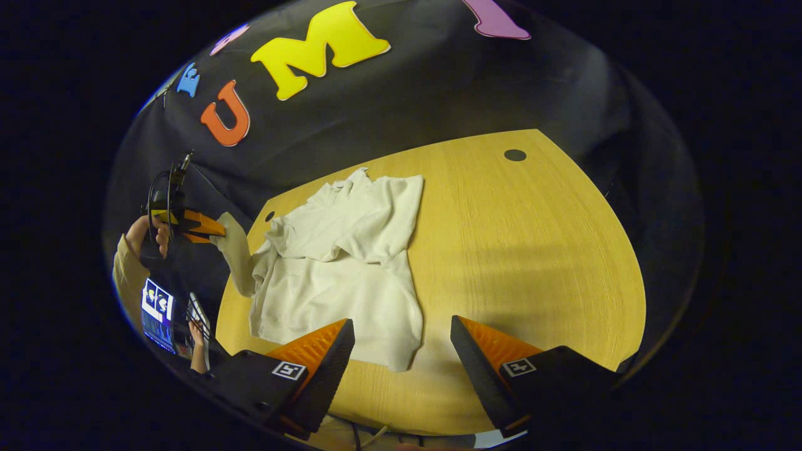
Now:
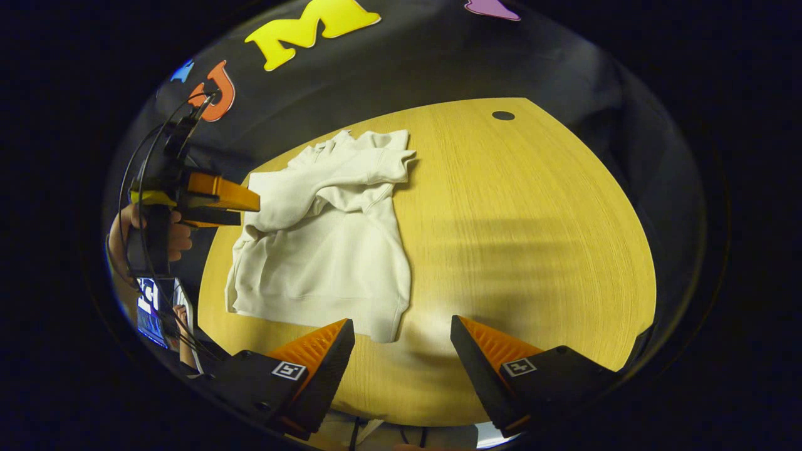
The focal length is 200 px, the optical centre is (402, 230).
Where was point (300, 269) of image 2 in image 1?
[324, 309]
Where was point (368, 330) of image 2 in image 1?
[386, 362]
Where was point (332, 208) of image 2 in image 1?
[352, 256]
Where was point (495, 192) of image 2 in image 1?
[501, 245]
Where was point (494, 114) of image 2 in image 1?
[506, 153]
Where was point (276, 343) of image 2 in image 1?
hidden
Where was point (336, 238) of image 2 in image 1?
[358, 286]
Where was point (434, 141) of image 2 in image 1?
[447, 186]
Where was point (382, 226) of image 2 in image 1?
[399, 280]
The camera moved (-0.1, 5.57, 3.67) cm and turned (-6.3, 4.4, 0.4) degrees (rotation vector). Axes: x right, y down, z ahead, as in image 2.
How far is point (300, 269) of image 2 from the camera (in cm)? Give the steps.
In image 1: (324, 309)
Lens distortion: too large to triangulate
Depth by eye ≈ 26.9 cm
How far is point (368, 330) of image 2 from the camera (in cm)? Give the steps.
In image 1: (386, 362)
Lens distortion: too large to triangulate
Depth by eye ≈ 20.7 cm
